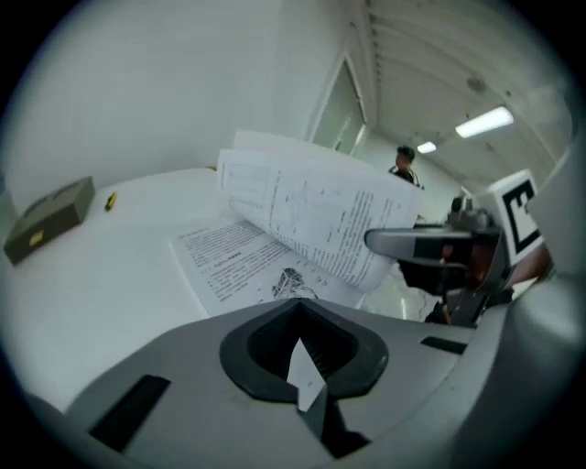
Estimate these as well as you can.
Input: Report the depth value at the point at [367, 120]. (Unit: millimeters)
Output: Its depth is about 3017 millimeters.
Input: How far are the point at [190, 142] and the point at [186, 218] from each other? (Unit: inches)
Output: I'd say 20 inches.
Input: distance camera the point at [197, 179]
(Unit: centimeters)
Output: Approximately 35 centimeters.
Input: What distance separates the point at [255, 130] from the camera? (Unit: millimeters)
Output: About 706 millimeters.
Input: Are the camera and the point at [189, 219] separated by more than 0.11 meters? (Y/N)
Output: Y.
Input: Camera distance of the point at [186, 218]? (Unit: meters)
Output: 0.21 meters from the camera.
